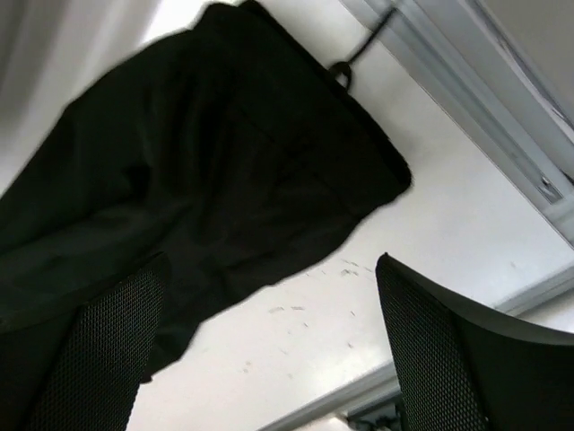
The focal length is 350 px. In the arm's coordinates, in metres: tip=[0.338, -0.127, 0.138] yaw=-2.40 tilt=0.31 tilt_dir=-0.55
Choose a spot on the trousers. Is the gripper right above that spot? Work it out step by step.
Trousers: at (224, 162)
Going straight down, the gripper lands at: (292, 160)
Offset right in the picture ≈ -0.047 m
Offset up in the picture ≈ -0.003 m
Picture right, in the arm's axes = (cos(yaw), sin(yaw)) = (cos(-2.40), sin(-2.40)) = (-0.737, -0.675)
Picture up, in the arm's axes = (-sin(yaw), cos(yaw)) = (0.675, -0.737)
Move = offset right × picture right + offset up × picture up = -0.047 × (-0.737, -0.675) + (-0.003) × (0.675, -0.737) = (0.033, 0.034) m
Goal = tip + move = (0.338, -0.127) + (0.033, 0.034) = (0.371, -0.093) m
Distance to move = √(0.033² + 0.034²) = 0.047 m
Lined up (within 0.02 m)? 0.047 ≥ 0.02, so no
